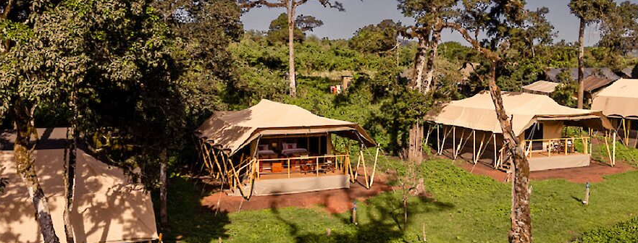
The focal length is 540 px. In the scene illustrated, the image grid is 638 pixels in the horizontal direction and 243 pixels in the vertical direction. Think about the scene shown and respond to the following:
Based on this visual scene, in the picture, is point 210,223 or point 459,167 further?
point 459,167

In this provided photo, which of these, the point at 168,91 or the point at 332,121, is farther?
the point at 332,121

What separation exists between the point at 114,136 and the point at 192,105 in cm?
777

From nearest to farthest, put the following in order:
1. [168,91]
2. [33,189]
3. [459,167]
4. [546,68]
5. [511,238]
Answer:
[511,238]
[33,189]
[168,91]
[459,167]
[546,68]

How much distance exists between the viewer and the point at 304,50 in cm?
5619

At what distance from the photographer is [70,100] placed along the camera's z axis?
11.5m

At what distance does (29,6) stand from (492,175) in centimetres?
1942

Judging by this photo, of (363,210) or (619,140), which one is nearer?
(363,210)

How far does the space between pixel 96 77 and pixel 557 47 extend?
177 feet

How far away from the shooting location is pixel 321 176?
21990 mm

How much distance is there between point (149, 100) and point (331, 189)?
9664mm

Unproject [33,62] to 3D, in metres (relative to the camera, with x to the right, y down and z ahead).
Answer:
(-5.09, -1.05, 9.93)

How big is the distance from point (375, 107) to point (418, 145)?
9354 mm

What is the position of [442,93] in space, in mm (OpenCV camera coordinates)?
(6598, -1491, 28663)

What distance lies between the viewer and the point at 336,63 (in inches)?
2025

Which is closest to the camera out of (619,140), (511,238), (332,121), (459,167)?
(511,238)

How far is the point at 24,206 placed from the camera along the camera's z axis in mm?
12549

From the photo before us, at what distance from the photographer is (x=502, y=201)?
1991cm

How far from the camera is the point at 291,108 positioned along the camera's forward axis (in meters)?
23.4

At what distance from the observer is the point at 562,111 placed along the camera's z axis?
25.8 m

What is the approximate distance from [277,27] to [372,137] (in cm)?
4257

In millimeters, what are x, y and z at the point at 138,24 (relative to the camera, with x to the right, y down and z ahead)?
(-4023, -2160, 12335)

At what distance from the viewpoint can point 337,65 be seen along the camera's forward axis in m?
51.1
